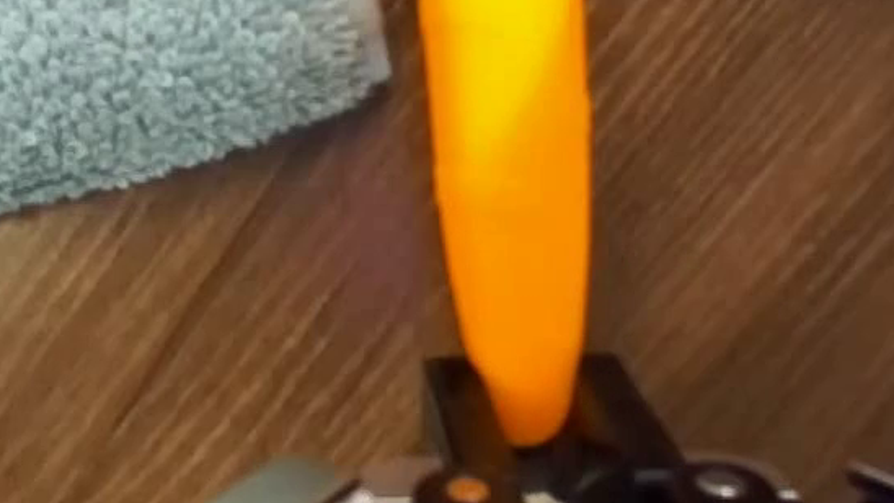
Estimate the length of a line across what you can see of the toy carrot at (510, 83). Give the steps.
Real span ≈ 2.1 cm
Edge pixels: (426, 87), (587, 80)
Span in pixels = sqrt((587 - 426)^2 + (87 - 80)^2) = 161 px
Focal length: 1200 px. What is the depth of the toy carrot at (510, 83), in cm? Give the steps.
Depth = focal length * real span / span in pixels = 1200 * 2.1 / 161 = 15.7 cm
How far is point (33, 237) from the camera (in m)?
0.192
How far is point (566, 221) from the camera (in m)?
0.161
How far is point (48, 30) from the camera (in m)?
0.168
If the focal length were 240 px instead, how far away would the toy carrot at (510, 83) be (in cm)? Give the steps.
Depth = focal length * real span / span in pixels = 240 * 2.1 / 161 = 3.1 cm
